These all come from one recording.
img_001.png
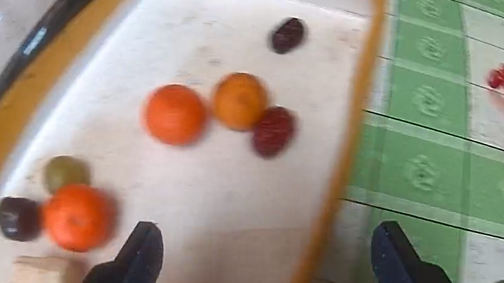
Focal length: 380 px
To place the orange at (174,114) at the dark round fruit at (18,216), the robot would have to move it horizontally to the left in the image.
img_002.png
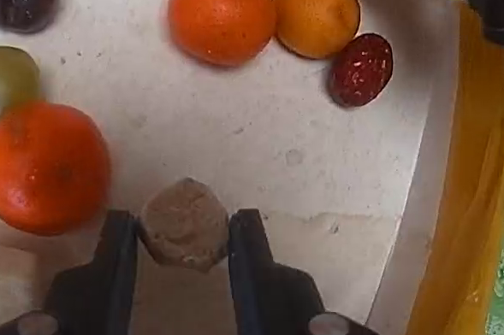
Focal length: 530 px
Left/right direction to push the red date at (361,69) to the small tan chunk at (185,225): left.
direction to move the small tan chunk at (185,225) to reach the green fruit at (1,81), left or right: left
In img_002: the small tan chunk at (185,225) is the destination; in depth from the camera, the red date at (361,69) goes closer
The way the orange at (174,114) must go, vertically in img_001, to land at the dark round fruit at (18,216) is down.
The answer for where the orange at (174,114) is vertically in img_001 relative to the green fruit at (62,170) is up.
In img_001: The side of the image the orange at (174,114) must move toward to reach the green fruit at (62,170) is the left.
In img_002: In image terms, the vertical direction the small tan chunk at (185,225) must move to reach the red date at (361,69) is up.
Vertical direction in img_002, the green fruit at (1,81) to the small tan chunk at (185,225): down.
